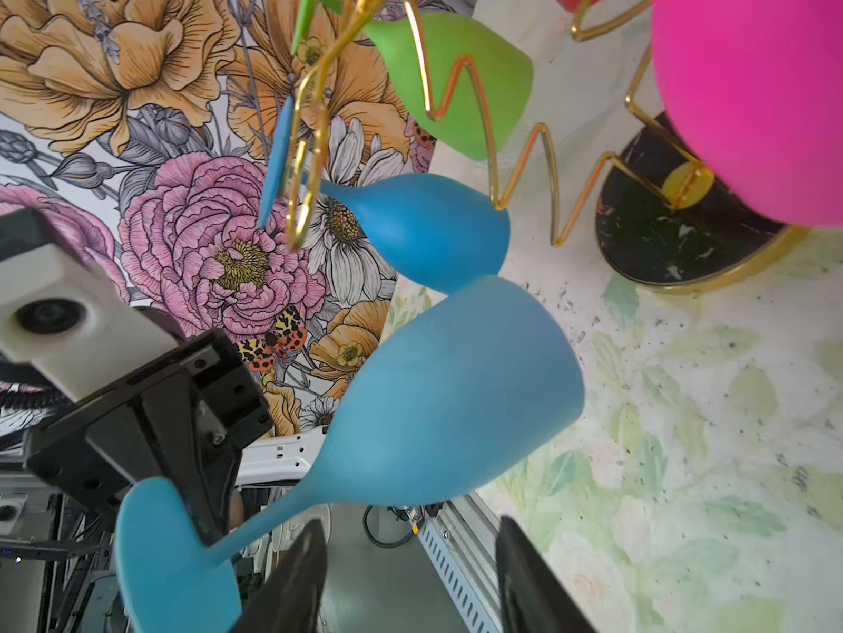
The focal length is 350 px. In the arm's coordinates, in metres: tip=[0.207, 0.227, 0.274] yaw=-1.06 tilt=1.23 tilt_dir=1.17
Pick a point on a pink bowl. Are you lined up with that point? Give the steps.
Pink bowl: at (793, 82)
Spot straight below the gripper: (774, 505)
Offset right in the image ≈ 0.089 m
Offset up in the image ≈ 0.098 m
Image right, in the arm's axes = (cos(yaw), sin(yaw)) = (cos(-1.06), sin(-1.06)) = (0.489, -0.872)
Image up, in the arm's axes = (-sin(yaw), cos(yaw)) = (0.872, 0.489)
Move = offset right · image right + offset up · image up = 0.089 · (0.489, -0.872) + 0.098 · (0.872, 0.489) = (0.129, -0.030) m
Goal = tip + move = (0.207, 0.227) + (0.129, -0.030) = (0.336, 0.197) m
Length of the move = √(0.129² + (-0.030)²) = 0.132 m
Lined up (within 0.02 m)? 0.132 ≥ 0.02, so no
